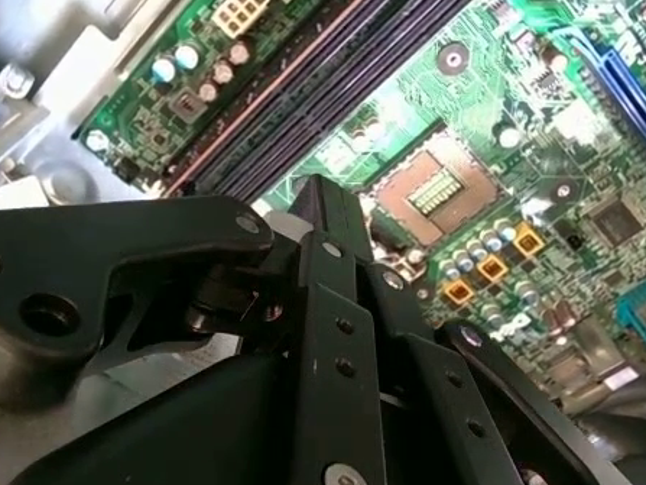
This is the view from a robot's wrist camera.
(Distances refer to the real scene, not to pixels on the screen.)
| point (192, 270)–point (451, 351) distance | 1.9 in |
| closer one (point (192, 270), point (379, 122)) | point (192, 270) |
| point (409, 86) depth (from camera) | 8.4 in |
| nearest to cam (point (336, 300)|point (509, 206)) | point (336, 300) |
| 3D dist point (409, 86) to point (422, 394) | 5.9 in |
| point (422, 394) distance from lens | 3.5 in |
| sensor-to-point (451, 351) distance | 4.1 in |
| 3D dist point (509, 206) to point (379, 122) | 2.7 in |
